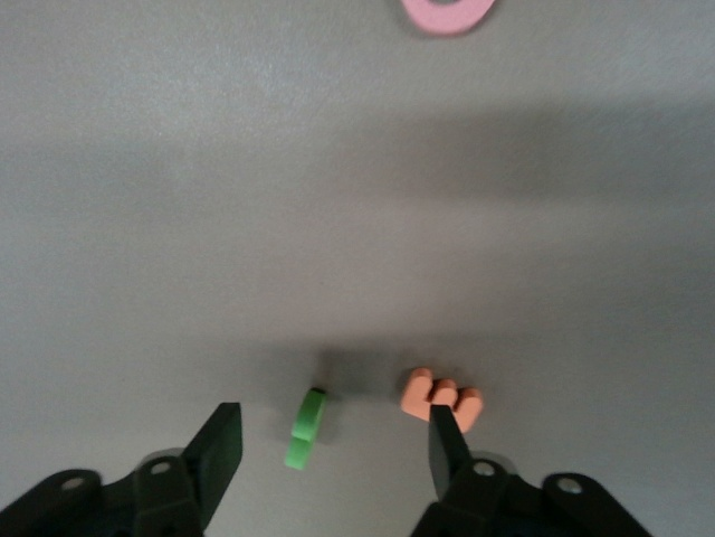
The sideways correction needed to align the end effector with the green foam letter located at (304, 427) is 1.4 cm to the left.
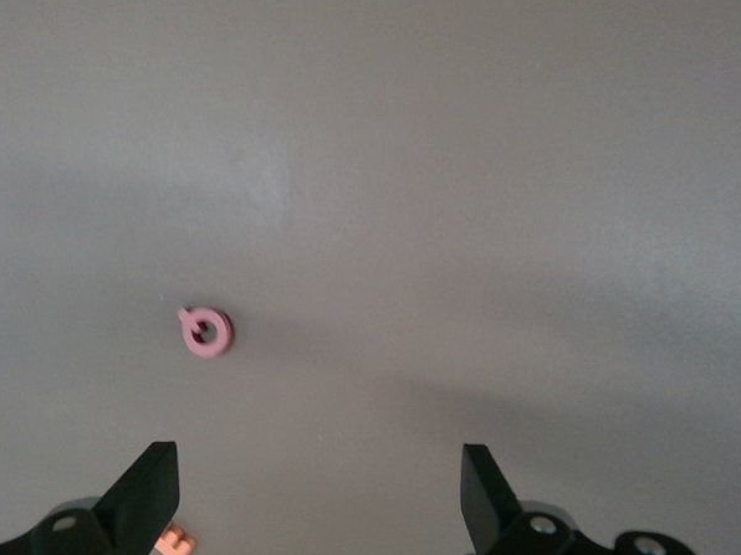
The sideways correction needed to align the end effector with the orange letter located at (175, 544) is 11.6 cm to the left.
